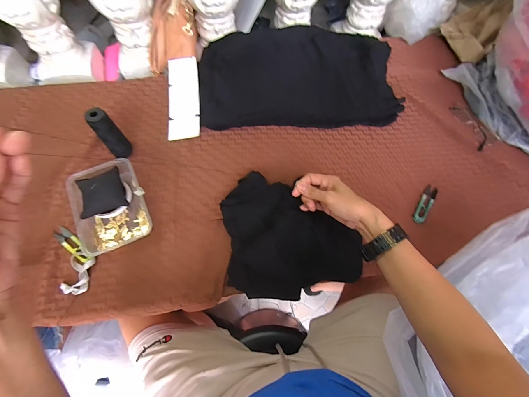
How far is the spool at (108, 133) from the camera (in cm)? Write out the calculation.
Edges: (89, 109), (128, 157)
Physical span ≈ 12.3 cm
Span in the image = sqrt((128 - 89)^2 + (157 - 109)^2) = 62 px
Focal length ≈ 250 px
Distance = focal length * physical span / span in the image = 250 * 12.3 / 62 = 49.6 cm
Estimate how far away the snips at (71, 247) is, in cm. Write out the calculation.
Edges: (58, 228), (91, 259)
Physical span ≈ 8.3 cm
Span in the image = sqrt((91 - 58)^2 + (259 - 228)^2) = 45 px
Distance = focal length * physical span / span in the image = 250 * 8.3 / 45 = 46.1 cm
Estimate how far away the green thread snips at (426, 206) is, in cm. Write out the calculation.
Edges: (433, 187), (416, 223)
Physical span ≈ 8.5 cm
Span in the image = sqrt((433 - 416)^2 + (223 - 187)^2) = 40 px
Distance = focal length * physical span / span in the image = 250 * 8.5 / 40 = 53.1 cm
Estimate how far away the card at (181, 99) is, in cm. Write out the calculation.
Edges: (183, 57), (183, 139)
Physical span ≈ 19.7 cm
Span in the image = 139 - 57 = 82 px
Distance = focal length * physical span / span in the image = 250 * 19.7 / 82 = 60.1 cm
